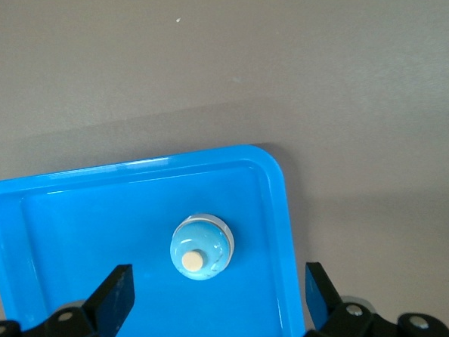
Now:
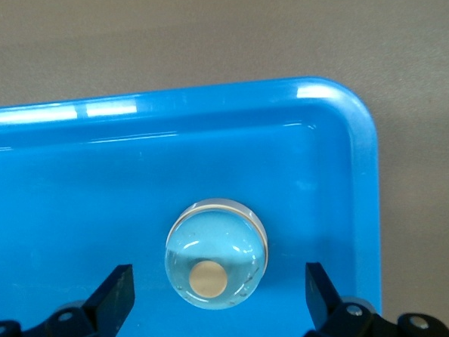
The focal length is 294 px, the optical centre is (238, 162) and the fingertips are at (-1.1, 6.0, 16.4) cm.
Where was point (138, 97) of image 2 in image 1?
[152, 159]
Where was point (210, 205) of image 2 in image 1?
[197, 218]
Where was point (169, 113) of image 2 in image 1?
[171, 167]
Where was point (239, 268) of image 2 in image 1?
[211, 255]
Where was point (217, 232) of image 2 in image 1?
[198, 234]
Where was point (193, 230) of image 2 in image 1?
[185, 233]
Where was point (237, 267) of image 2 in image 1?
[209, 254]
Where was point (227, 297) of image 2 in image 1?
[204, 271]
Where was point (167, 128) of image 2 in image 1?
[172, 172]
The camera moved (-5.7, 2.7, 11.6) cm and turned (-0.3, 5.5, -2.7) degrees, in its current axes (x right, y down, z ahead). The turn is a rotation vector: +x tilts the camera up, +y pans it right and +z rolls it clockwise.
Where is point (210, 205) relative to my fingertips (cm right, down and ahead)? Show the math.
Same point in image 1: (197, 218)
Lens distortion: small
Without the rotation = (197, 218) rotated by (0.3, -5.5, 2.7) degrees = (165, 215)
Shift in x = 165 - 210 = -45 px
Pixels from centre = 165 - 238 = -73 px
Depth = (focal length * move right - pixels from centre * move ahead) / shift = (294 * (-5.7) - (-73) * 11.6) / (-45) = (-1675.8 - (-846.8)) / (-45) = -829 / (-45) = 18.4 cm
Right of the camera = (x - centre x) * depth / focal length = (210 - 238) * 18.4 / 294 = -1.8 cm
Down from the camera = (y - centre y) * depth / focal length = (205 - 162) * 18.4 / 294 = 2.7 cm
From the fingertips = (right, down, depth) - fingertips = (-1.8, 2.7, 18.4) - (-1.1, 6.0, 16.4) = (-0.7, -3.3, 2.0) cm
Would the fingertips close on that exact spot? no
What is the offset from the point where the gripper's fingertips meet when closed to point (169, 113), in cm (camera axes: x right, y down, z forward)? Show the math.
Same point in image 1: (171, 167)
Lens distortion: small
Without the rotation = (171, 167) rotated by (0.3, -5.5, 2.7) degrees = (140, 162)
Shift in y = 162 - 113 = 49 px
Pixels from centre = 162 - 162 = 0 px
Depth = (focal length * move down - pixels from centre * move ahead) / shift = (294 * 2.7 - 0 * 11.6) / 49 = (793.8 - 0) / 49 = 793.8 / 49 = 16.2 cm
Right of the camera = (x - centre x) * depth / focal length = (169 - 238) * 16.2 / 294 = -3.8 cm
Down from the camera = (y - centre y) * depth / focal length = (113 - 162) * 16.2 / 294 = -2.7 cm
From the fingertips = (right, down, depth) - fingertips = (-3.8, -2.7, 16.2) - (-1.1, 6.0, 16.4) = (-2.7, -8.7, -0.2) cm
Would the fingertips close on that exact spot? no
